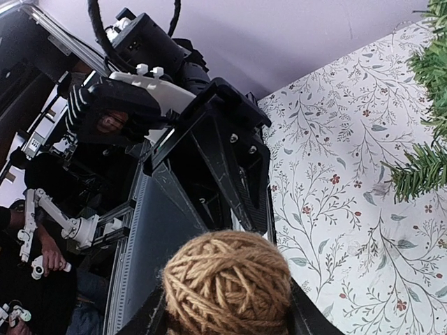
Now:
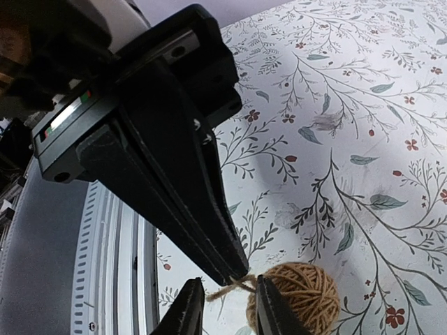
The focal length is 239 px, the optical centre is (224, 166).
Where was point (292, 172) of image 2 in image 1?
[358, 223]
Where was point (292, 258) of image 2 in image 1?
[354, 271]
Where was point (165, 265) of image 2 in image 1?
hidden
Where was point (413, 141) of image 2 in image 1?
[430, 206]
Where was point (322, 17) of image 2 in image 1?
[382, 78]
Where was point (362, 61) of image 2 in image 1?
[409, 135]
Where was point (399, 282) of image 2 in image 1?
[406, 288]
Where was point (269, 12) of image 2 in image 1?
[338, 64]
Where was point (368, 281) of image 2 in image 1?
[390, 286]
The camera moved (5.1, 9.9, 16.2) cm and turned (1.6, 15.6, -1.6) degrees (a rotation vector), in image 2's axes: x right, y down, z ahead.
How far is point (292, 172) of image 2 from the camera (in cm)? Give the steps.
Same point in image 1: (358, 223)
Lens distortion: too large to triangulate
Estimated depth ≈ 21.1 cm
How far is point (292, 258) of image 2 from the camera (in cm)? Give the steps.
Same point in image 1: (354, 271)
Lens distortion: too large to triangulate
Estimated depth ≈ 16.8 cm
